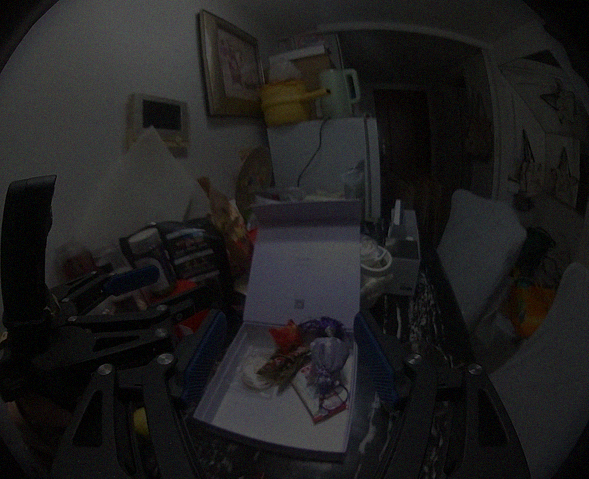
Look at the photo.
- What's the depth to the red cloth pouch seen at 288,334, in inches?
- 14.4 inches
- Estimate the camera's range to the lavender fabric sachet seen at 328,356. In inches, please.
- 12.5 inches
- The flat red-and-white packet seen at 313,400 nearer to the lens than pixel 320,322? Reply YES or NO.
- YES
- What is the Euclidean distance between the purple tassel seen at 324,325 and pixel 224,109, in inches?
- 31.6 inches
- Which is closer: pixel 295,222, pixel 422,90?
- pixel 295,222
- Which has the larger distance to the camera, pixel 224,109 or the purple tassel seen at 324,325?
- pixel 224,109
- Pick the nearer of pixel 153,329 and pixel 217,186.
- pixel 153,329
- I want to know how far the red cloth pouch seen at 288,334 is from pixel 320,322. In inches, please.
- 2.3 inches
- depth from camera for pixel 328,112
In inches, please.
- 34.6 inches
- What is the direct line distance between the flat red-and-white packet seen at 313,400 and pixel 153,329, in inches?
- 12.2 inches
